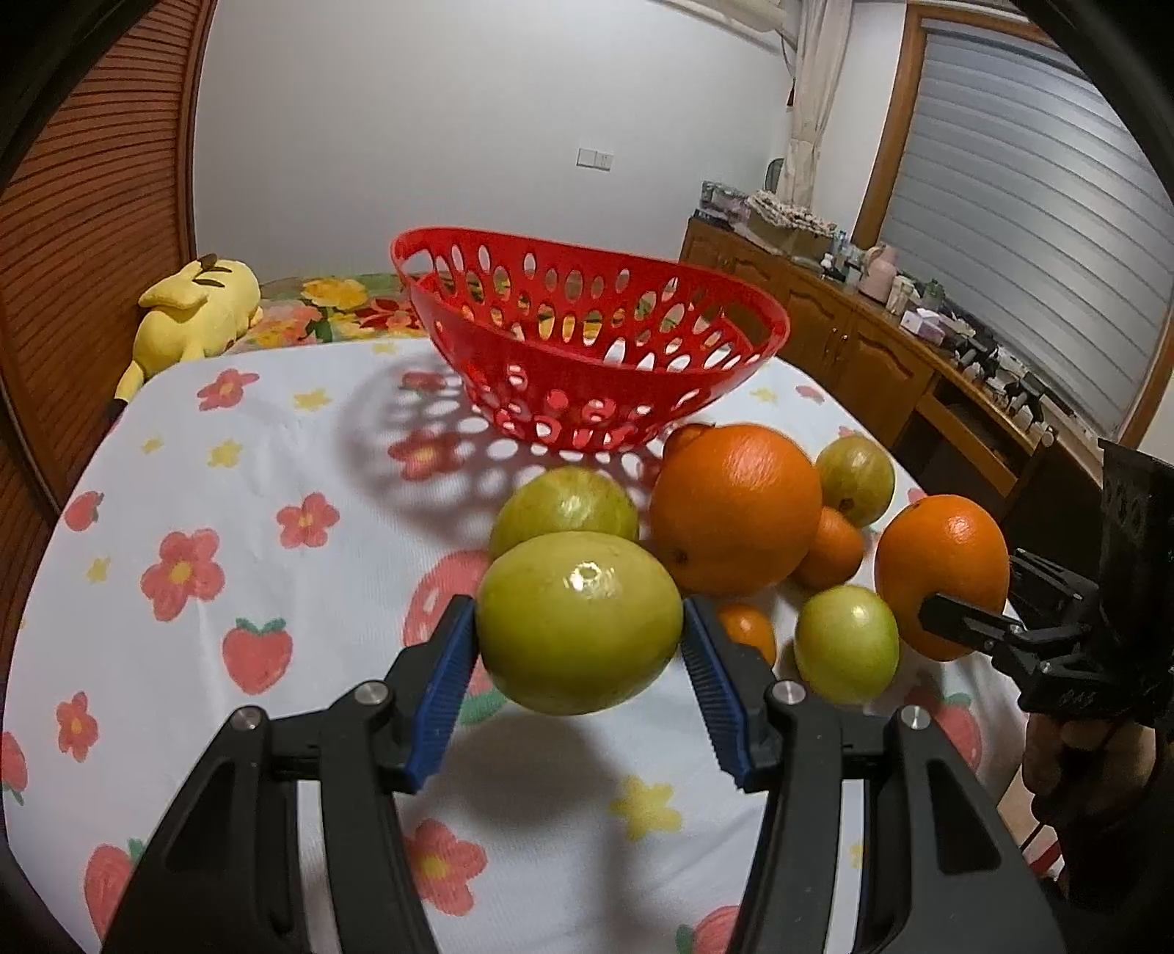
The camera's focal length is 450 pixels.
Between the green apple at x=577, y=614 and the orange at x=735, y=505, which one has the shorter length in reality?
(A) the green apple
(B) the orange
(A)
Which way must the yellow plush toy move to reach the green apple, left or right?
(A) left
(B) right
(B)
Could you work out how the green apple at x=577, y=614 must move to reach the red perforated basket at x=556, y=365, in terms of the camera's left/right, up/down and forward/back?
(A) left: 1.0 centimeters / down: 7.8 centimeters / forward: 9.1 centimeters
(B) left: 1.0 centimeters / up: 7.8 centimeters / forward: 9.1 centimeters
(B)
